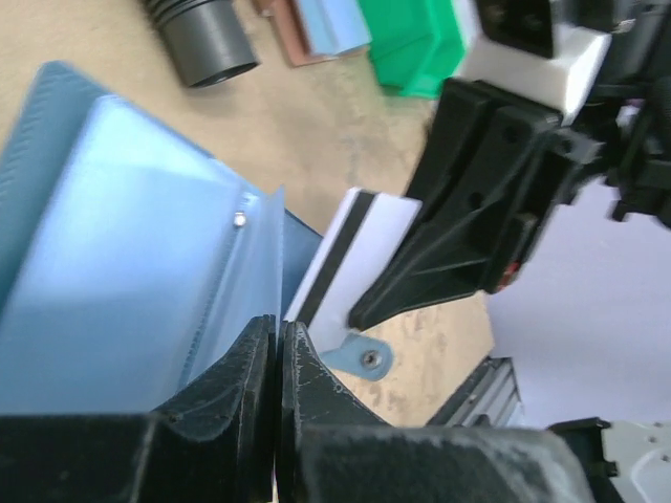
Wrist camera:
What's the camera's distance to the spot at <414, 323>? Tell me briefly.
From the viewpoint of this photo, the spot at <414, 323> is 0.482 m away.
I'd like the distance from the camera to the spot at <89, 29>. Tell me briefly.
From the lens, the spot at <89, 29> is about 0.215 m away.
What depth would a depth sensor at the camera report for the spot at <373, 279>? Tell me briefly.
Looking through the camera, the spot at <373, 279> is about 0.222 m away.
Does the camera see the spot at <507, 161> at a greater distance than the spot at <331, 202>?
no
